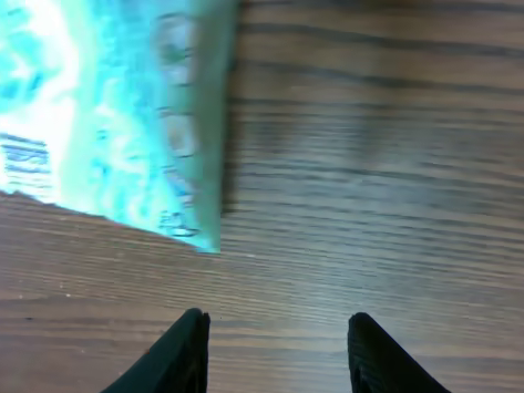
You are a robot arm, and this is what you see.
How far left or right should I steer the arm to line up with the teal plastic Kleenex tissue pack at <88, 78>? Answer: 47 mm left
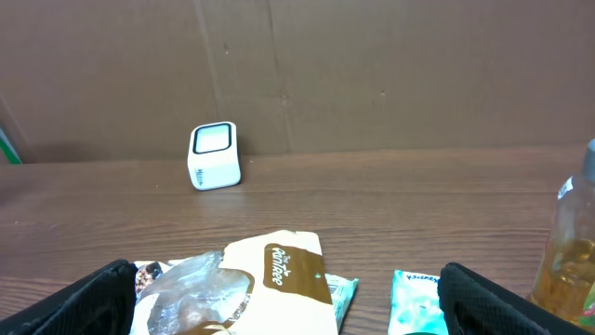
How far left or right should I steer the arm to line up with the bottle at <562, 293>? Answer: 198 mm right
